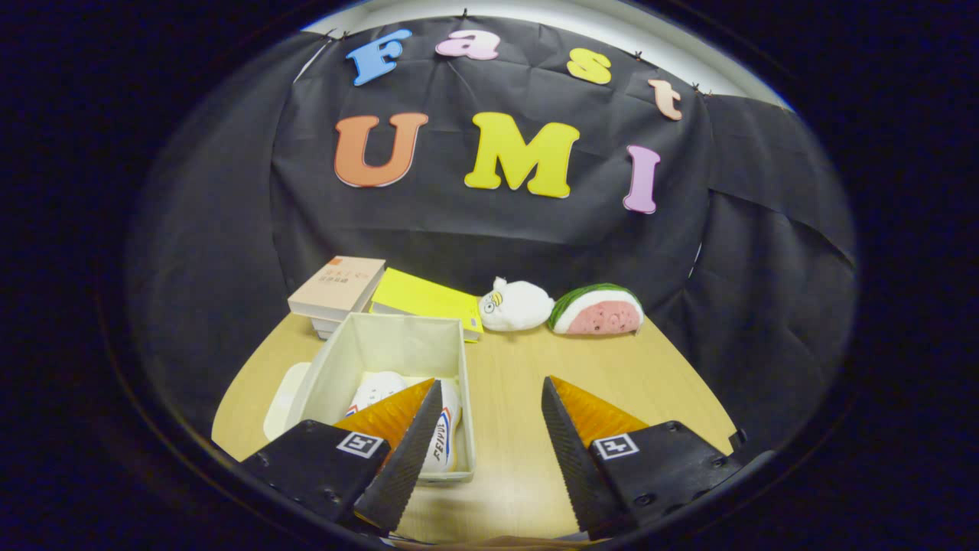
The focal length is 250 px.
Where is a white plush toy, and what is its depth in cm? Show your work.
Pixel: (518, 304)
Endpoints: (480, 301), (551, 312)
Span in pixels = √((551 - 480)² + (312 - 301)²) = 72 px
Actual span ≈ 16.3 cm
Distance = focal length · actual span / span in pixels = 250 · 16.3 / 72 = 56.6 cm
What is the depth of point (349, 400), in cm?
26.2
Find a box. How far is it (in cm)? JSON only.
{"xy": [409, 345], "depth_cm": 35.5}
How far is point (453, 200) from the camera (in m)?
0.648
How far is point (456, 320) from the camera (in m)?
0.351
